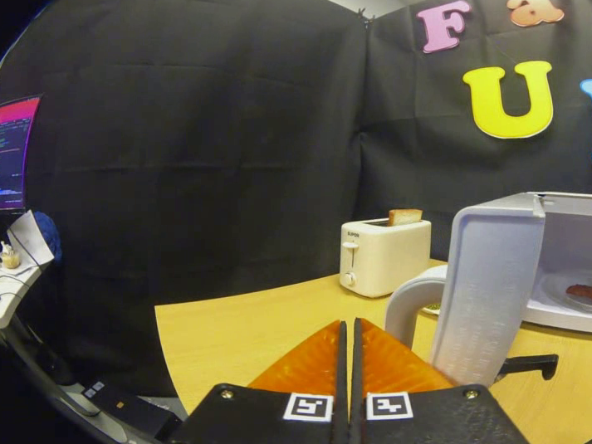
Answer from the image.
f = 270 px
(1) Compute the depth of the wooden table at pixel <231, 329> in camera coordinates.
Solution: Roughly 405 millimeters from the viewpoint.
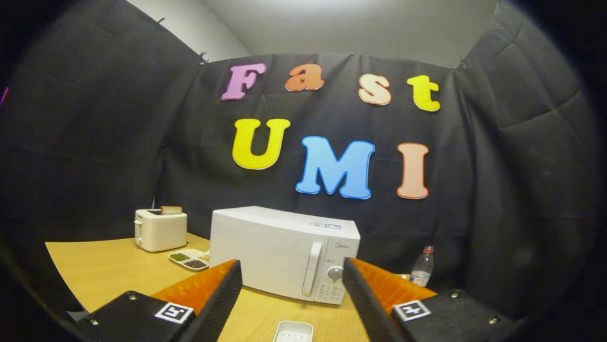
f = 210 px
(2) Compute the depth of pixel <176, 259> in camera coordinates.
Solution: Roughly 552 millimeters from the viewpoint.
